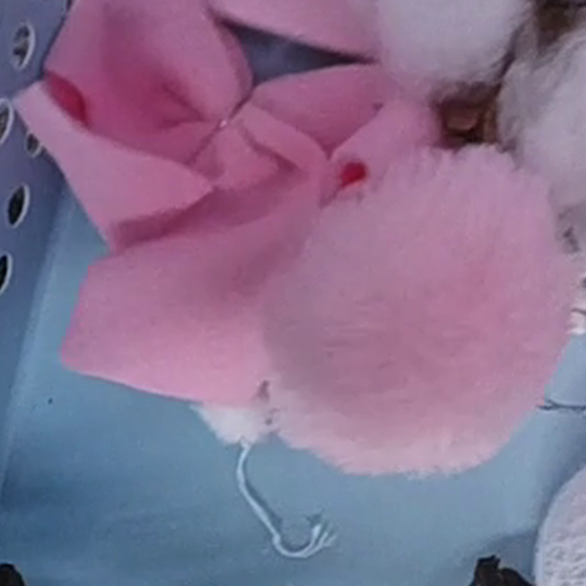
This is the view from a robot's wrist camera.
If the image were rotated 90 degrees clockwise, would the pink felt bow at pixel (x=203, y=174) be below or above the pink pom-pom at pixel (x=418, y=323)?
Above
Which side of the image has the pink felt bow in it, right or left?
Left
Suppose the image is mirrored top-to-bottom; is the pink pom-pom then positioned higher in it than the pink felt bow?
Yes
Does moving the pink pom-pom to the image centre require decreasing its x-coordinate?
Yes
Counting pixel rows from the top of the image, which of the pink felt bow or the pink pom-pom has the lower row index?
The pink felt bow
